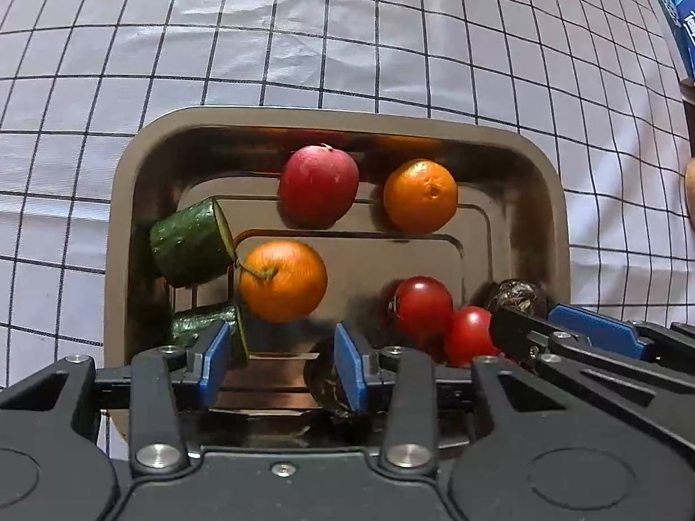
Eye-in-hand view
Operator: I'm curious how wide the red tomato located at (421, 308) is.
1: 3 centimetres
2: 6 centimetres
3: 2 centimetres
4: 13 centimetres
Robot: 1
Operator: The red tomato located at (421, 308) vs the dark grid, which is nearer the lens?
1: the dark grid
2: the red tomato
Robot: 2
Operator: distance the red tomato located at (421, 308) and the dark grid located at (4, 39)
1: 74 centimetres
2: 16 centimetres
3: 34 centimetres
Robot: 3
